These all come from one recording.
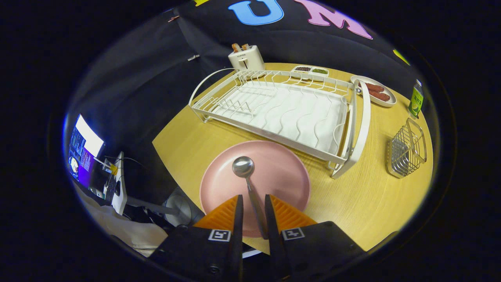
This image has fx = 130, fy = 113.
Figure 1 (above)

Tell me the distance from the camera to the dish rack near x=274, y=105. 33.1 centimeters
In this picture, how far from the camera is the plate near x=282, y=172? 20.9 centimeters
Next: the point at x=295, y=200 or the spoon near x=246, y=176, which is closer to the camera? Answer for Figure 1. the point at x=295, y=200
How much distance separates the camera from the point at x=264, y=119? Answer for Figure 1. 30.9 centimeters
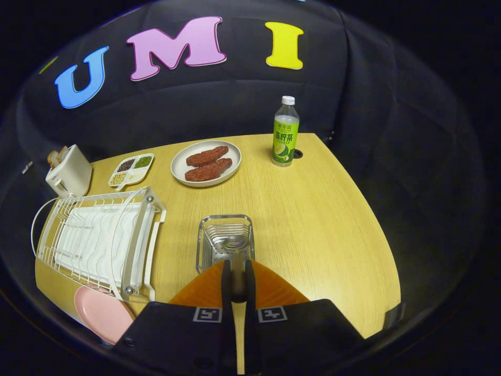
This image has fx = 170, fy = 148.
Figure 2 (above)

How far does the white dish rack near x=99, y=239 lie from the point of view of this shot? 26.8 centimeters
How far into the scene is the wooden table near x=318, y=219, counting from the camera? 34.9 centimeters
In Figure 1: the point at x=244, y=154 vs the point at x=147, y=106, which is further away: the point at x=147, y=106
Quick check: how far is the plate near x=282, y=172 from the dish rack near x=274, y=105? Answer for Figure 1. 21.4 centimeters
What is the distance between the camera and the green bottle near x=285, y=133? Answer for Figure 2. 40.0 centimeters
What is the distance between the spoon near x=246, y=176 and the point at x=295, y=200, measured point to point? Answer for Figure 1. 9.7 centimeters
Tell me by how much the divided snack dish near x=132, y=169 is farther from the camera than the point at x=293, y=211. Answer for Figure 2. 10.0 centimeters
